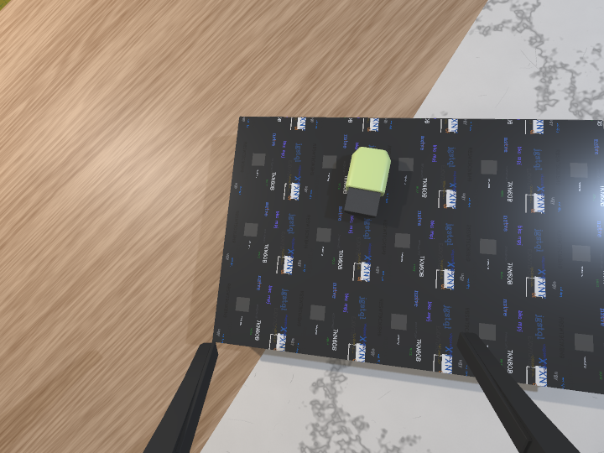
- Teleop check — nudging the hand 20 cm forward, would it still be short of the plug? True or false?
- false
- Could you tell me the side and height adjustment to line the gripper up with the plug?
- right by 2.9 cm and up by 3.7 cm
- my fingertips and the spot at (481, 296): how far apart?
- about 12.0 cm
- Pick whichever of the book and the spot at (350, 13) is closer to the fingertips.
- the book
